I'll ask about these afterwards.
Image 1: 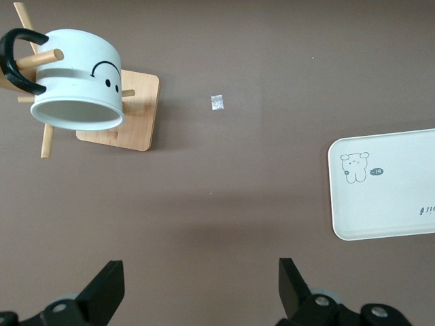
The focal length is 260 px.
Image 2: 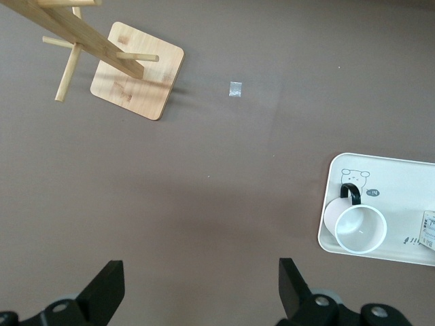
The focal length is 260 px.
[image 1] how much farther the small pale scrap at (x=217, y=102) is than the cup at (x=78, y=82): 282 millimetres
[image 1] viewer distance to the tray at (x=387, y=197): 552 millimetres
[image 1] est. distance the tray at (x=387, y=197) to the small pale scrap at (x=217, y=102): 411 millimetres
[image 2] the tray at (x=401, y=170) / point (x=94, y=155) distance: 658 millimetres
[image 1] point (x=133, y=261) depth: 582 millimetres
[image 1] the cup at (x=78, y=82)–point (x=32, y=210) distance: 454 millimetres
